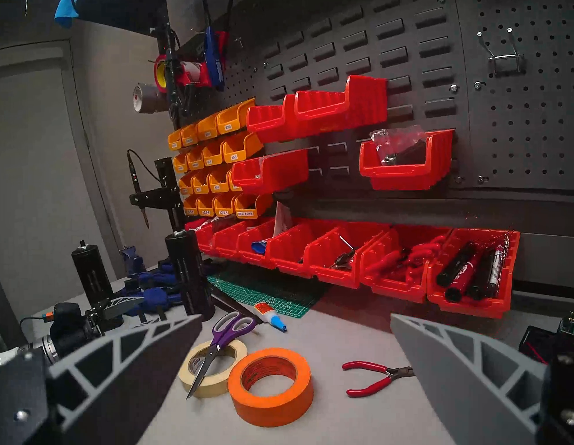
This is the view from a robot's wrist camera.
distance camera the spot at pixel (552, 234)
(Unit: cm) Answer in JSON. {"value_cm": 38.3}
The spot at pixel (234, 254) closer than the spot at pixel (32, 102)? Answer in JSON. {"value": true}
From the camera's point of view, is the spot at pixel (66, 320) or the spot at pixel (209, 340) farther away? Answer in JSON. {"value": "spot at pixel (209, 340)"}
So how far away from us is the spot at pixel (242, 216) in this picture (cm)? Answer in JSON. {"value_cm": 78.6}
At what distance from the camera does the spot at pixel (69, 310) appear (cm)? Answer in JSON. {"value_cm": 40.2}
